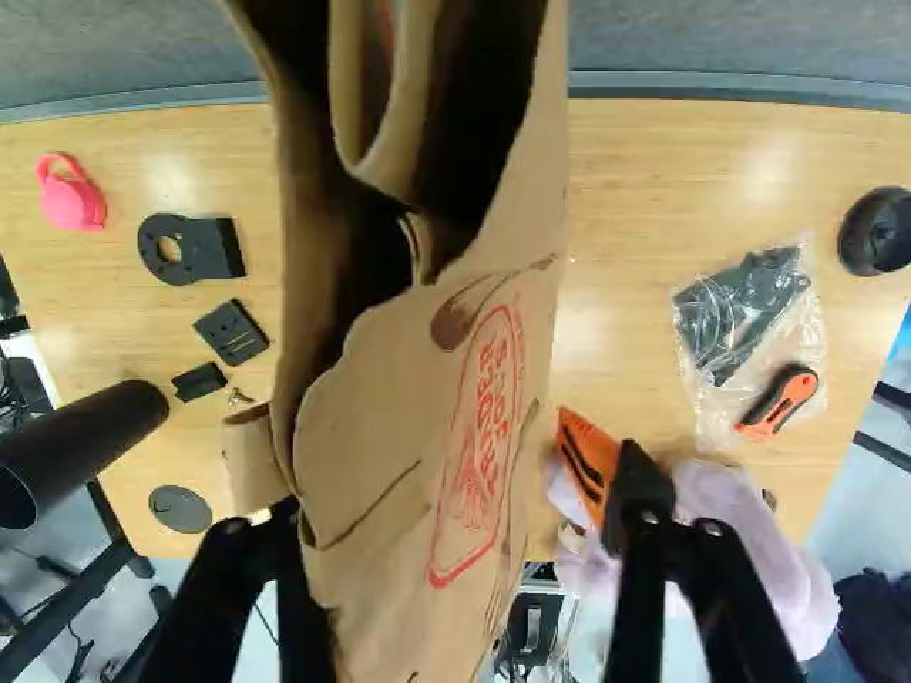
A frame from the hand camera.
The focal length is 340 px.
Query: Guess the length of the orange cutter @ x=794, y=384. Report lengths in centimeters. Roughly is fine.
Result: 11
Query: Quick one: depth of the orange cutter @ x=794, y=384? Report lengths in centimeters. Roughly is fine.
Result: 39
